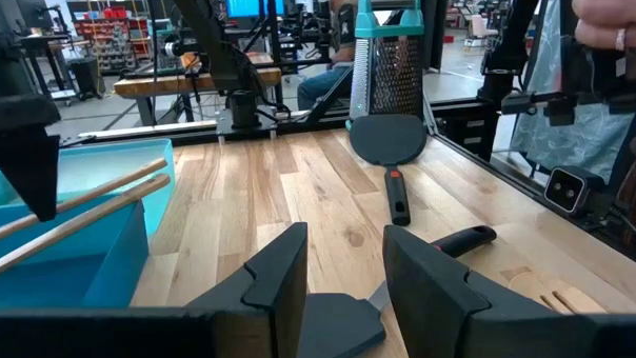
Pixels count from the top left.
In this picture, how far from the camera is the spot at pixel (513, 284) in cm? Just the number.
30.8
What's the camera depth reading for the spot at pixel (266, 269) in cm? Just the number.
7.4
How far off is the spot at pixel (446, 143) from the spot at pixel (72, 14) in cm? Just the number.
523.2
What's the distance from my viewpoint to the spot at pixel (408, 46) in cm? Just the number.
62.7
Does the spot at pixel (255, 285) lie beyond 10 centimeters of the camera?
no
